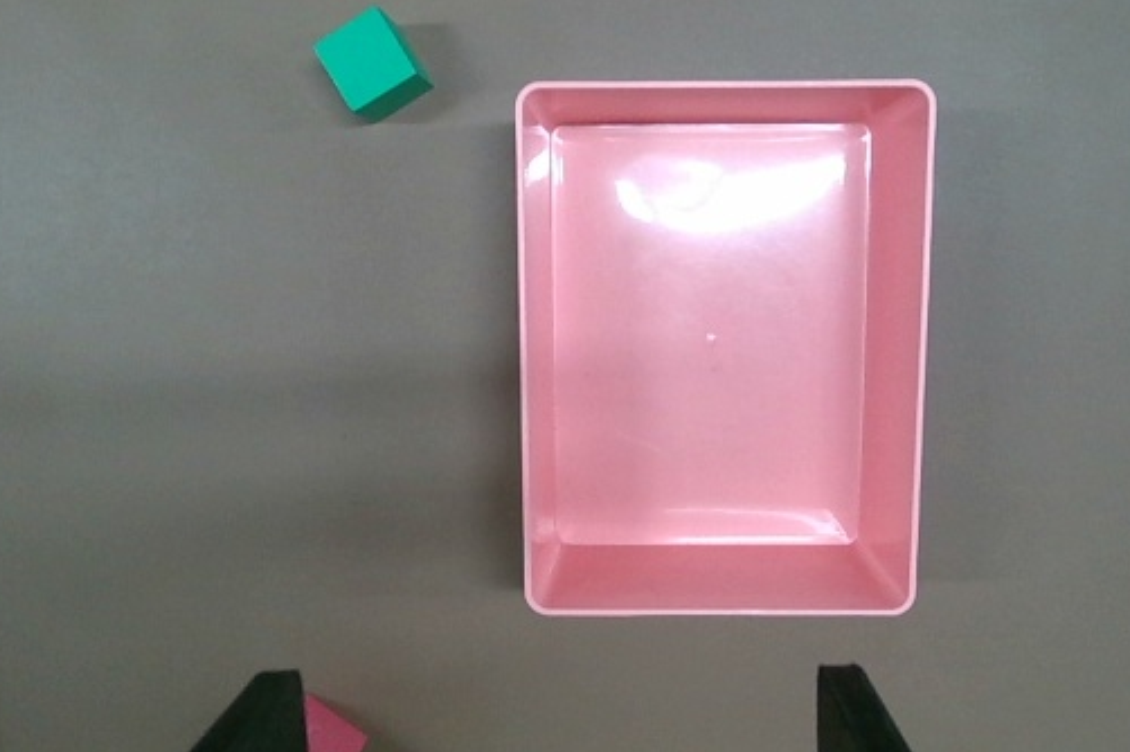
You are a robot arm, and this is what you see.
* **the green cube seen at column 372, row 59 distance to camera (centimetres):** 54.8
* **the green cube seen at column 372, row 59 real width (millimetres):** 53
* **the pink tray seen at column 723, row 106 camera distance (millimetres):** 543
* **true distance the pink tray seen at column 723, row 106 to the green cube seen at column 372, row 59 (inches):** 8.8
